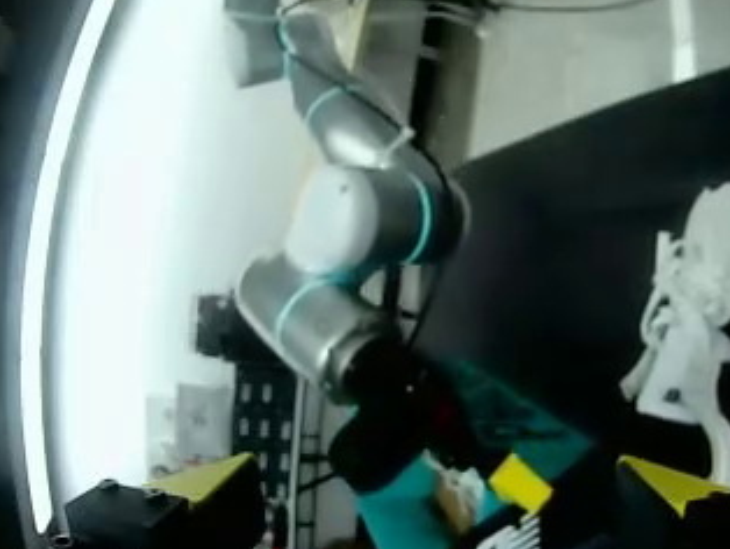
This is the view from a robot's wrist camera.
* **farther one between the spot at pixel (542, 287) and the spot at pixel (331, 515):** The spot at pixel (331, 515).
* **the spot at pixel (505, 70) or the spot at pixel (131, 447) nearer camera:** The spot at pixel (505, 70).
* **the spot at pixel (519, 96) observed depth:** 2.2 m.
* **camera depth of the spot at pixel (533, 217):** 0.7 m.
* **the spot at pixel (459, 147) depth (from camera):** 2.9 m.
